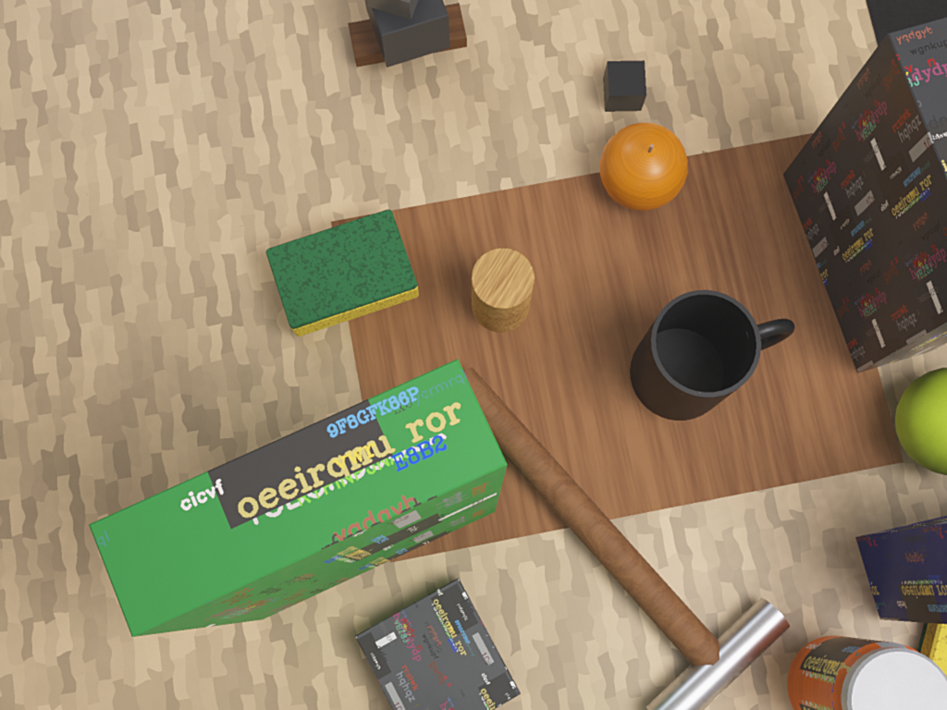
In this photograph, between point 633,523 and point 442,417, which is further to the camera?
point 633,523

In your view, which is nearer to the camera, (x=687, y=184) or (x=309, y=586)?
(x=309, y=586)

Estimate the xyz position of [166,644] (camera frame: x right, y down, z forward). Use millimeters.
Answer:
(-215, 203, 782)

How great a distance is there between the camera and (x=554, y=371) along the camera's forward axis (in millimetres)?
821

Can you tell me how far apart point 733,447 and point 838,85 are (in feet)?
0.979

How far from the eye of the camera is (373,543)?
1.907 ft

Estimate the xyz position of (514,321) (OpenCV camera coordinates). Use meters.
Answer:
(0.029, -0.024, 0.801)

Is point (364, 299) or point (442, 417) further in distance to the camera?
point (364, 299)

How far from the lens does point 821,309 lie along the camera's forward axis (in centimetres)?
83.0

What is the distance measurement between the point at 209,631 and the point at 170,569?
31.5 centimetres

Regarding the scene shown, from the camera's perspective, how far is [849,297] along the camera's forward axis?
79.4cm

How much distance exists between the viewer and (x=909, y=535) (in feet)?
2.294

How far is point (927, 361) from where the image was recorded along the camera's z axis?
0.823 metres

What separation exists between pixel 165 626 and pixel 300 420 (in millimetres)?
319

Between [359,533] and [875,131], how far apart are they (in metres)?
0.411

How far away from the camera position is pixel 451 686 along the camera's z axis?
0.750m

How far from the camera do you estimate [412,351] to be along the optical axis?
82.4 centimetres
